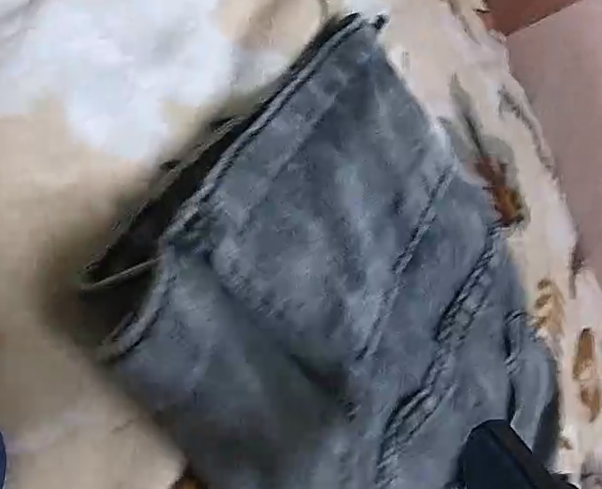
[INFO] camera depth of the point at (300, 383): 122 millimetres
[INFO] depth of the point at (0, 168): 107 millimetres
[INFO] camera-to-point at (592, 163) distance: 635 millimetres
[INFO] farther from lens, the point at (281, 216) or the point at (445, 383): The point at (445, 383)
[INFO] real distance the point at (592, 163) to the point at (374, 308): 608 millimetres
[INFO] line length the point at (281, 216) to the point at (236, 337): 43 millimetres
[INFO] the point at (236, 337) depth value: 112 millimetres
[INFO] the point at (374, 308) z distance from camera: 162 millimetres
